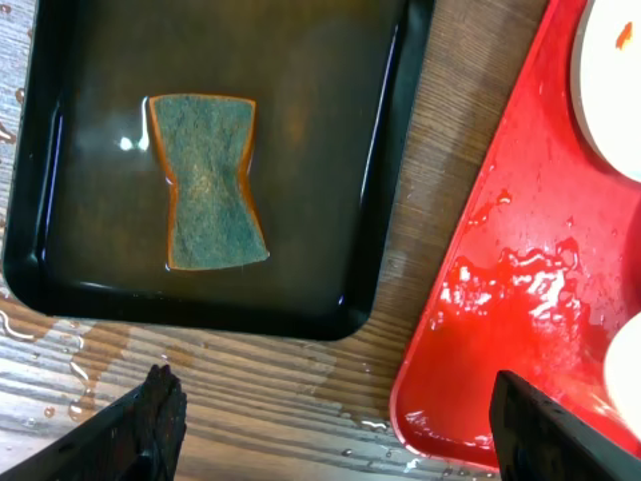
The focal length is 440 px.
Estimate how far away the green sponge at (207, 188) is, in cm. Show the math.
Real size ~ 9.0 cm
Edge pixels: (199, 94), (214, 269)
Size in pixels = sqrt((214 - 199)**2 + (269 - 94)**2) = 176 px
Depth = focal length * real size / size in pixels = 440 * 9.0 / 176 = 22.5 cm
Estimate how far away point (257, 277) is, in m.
0.266
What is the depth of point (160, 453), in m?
0.085
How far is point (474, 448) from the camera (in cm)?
33.8
